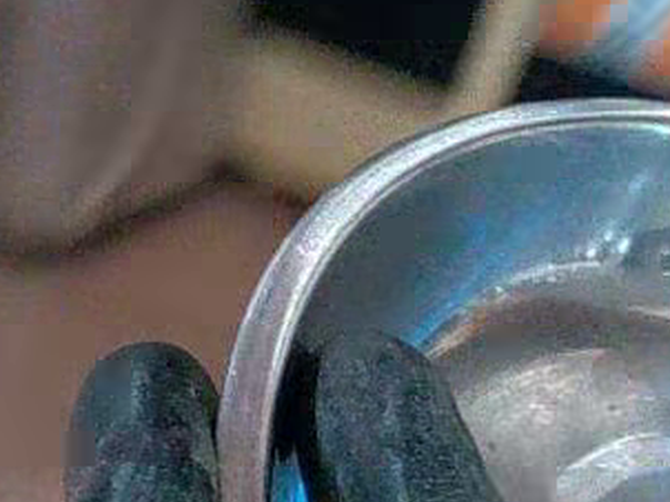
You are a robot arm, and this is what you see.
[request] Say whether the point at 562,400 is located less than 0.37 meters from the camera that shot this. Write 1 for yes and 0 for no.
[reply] 1
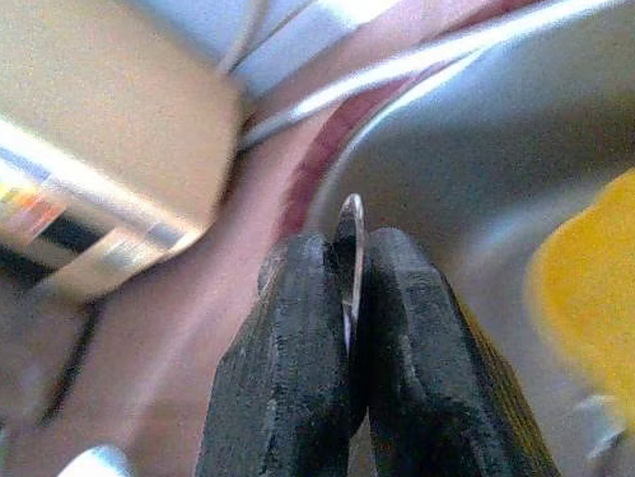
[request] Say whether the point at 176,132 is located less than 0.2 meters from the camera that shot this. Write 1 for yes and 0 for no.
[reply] 0
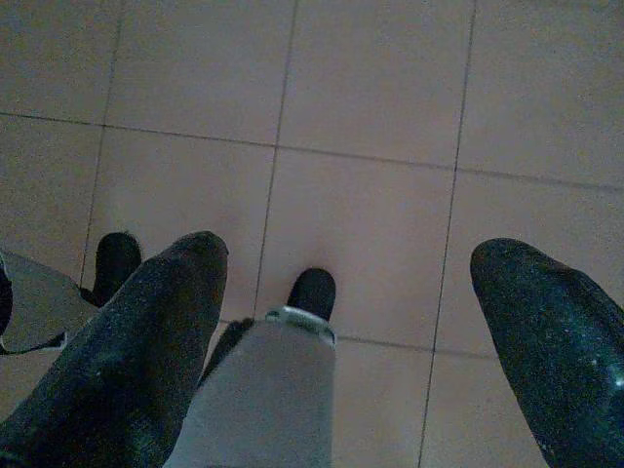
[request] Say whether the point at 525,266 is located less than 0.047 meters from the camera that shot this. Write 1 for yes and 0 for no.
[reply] 0
